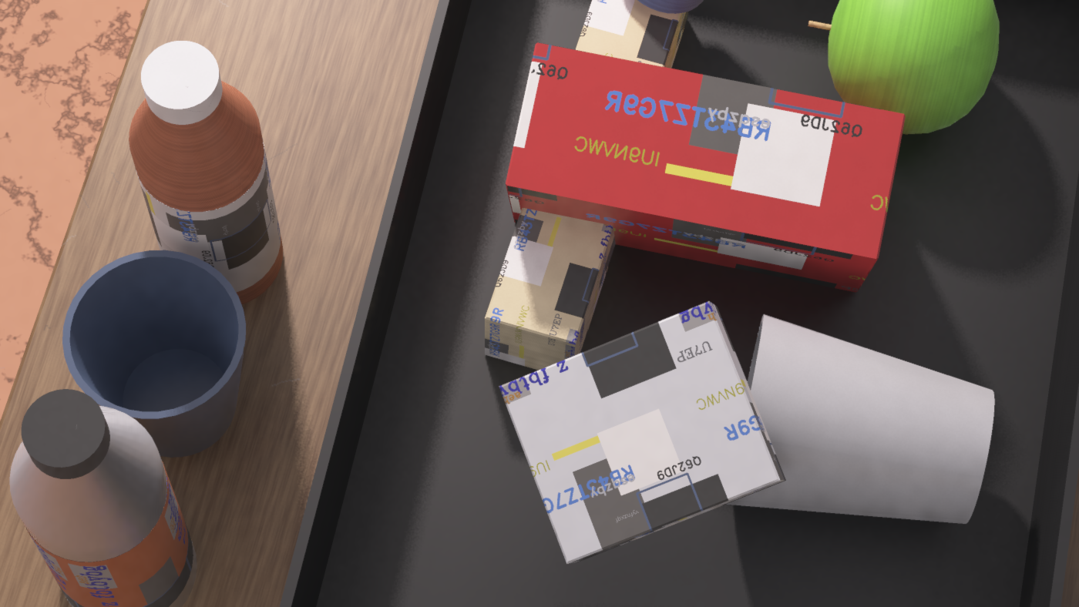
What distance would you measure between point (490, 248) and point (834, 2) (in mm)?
206

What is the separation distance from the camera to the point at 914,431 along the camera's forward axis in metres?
0.974

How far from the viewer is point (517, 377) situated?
105.8 cm

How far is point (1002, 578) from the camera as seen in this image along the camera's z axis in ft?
3.365

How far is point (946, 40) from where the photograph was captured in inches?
41.02

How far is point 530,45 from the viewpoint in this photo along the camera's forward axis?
1123 mm

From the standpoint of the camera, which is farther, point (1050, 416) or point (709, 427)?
point (1050, 416)

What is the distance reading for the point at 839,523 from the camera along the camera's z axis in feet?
3.393

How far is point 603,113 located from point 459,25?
0.128 metres

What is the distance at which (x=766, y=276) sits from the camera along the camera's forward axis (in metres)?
1.079

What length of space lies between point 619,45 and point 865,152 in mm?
137

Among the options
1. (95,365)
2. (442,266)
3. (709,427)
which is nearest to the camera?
(709,427)

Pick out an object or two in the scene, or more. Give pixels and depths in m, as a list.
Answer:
- box [706, 166]: 1.000 m

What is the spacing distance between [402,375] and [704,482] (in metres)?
0.175

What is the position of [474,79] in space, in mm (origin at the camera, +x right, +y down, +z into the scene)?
(-30, -104, 1115)

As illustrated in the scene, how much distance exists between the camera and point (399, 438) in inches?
41.15

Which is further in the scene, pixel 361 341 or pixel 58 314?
pixel 58 314

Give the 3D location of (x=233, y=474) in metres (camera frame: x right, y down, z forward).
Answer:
(-0.132, 0.074, 1.040)
